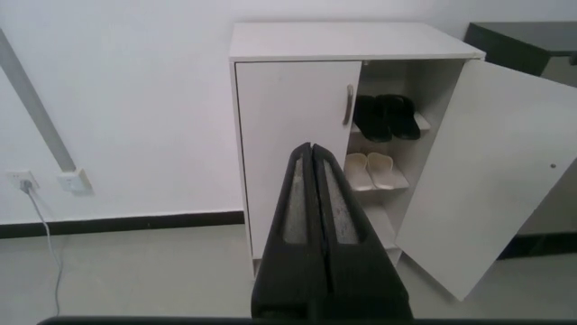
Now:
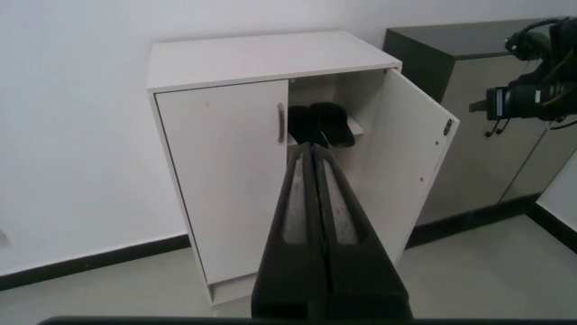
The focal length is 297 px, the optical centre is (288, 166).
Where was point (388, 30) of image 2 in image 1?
[471, 24]
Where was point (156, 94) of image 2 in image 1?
[236, 63]
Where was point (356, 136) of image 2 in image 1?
[422, 131]
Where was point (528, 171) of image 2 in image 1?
out of view
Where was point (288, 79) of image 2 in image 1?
[362, 61]
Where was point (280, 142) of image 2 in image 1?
[345, 125]
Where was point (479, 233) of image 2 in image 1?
[549, 261]
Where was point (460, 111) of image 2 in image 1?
hidden
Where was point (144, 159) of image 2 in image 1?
[212, 133]
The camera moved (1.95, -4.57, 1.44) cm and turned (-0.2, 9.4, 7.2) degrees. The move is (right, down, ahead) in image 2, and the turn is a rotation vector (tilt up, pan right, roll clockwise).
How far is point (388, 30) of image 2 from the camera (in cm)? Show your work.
Same point in image 1: (471, 24)
Lens distortion: small
Without the rotation = (471, 24) rotated by (0.2, -9.4, -7.2) degrees = (393, 16)
Shift in y = 16 − 30 = -14 px
Pixels from centre = 16 − 166 = -150 px
Depth = (focal length × move down − pixels from centre × move ahead) / shift = (297 × (-4.57) − (-150) × 1.44) / (-14) = (-1357.29 − (-216)) / (-14) = -1141.29 / (-14) = 81.5 cm
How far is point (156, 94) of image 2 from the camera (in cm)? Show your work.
Same point in image 1: (236, 63)
Lens distortion: small
Without the rotation = (236, 63) rotated by (0.2, -9.4, -7.2) degrees = (170, 68)
Shift in y = 68 − 94 = -26 px
Pixels from centre = 68 − 166 = -98 px
Depth = (focal length × move down − pixels from centre × move ahead) / shift = (297 × (-4.57) − (-98) × 1.44) / (-26) = (-1357.29 − (-141.12)) / (-26) = -1216.17 / (-26) = 46.8 cm
